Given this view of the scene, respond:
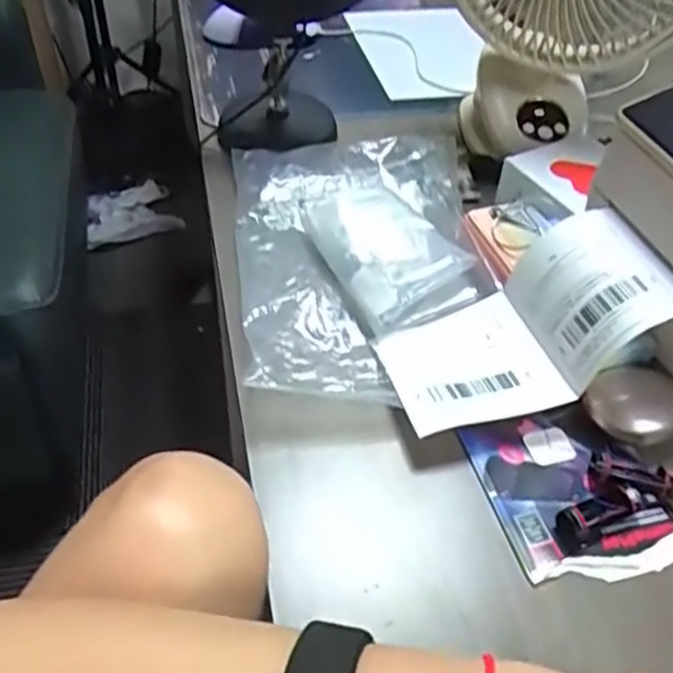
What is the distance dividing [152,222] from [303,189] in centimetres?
122.8

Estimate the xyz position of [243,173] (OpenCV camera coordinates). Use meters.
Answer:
(-0.081, -0.141, 0.621)

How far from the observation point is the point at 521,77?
2.065 ft

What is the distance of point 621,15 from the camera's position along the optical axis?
58.5 centimetres

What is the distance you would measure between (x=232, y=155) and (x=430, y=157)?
17.3 cm

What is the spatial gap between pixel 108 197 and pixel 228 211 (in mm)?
1273

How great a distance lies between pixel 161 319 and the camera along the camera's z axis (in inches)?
62.05

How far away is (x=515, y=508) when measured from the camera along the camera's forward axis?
40.3 centimetres

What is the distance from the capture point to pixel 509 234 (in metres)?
0.519

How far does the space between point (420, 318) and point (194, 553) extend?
9.38 inches

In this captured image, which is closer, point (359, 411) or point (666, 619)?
point (666, 619)

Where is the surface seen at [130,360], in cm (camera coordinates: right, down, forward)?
(-43.9, 5.2, 152.7)

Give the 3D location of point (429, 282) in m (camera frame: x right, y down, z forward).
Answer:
(0.064, -0.037, 0.495)

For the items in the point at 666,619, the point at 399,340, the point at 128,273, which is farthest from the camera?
the point at 128,273

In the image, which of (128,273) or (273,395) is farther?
(128,273)

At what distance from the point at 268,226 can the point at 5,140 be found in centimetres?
84.9

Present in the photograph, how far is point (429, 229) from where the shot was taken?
1.713 feet

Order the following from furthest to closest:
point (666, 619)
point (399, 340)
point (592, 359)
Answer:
point (399, 340) → point (592, 359) → point (666, 619)

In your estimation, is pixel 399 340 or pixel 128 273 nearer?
pixel 399 340

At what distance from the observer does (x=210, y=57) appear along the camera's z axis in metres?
0.764

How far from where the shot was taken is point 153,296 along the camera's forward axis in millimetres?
1614

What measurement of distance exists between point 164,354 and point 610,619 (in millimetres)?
1273

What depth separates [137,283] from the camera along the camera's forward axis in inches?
64.89
